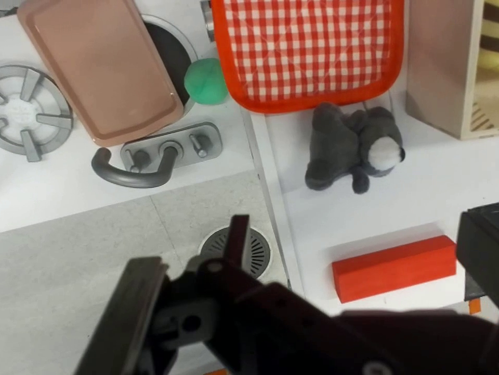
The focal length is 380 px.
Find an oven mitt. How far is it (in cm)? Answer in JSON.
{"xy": [308, 49], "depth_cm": 21.8}
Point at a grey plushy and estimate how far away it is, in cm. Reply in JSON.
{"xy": [331, 143], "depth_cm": 21.9}
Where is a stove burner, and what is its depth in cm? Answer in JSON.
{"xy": [20, 111], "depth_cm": 55.2}
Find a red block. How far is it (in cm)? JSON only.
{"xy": [396, 268], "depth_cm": 27.6}
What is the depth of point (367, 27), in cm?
22.0
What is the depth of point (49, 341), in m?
1.284
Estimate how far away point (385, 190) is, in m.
0.267
